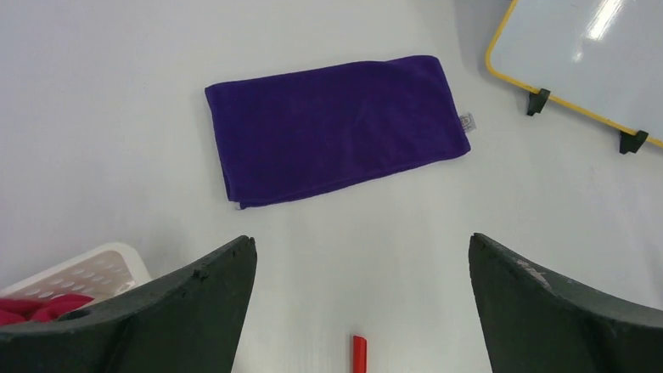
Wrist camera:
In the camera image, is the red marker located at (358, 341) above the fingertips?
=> No.
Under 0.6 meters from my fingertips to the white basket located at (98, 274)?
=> Yes.
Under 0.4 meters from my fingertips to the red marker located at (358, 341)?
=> Yes.
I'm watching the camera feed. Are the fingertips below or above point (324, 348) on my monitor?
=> Above.
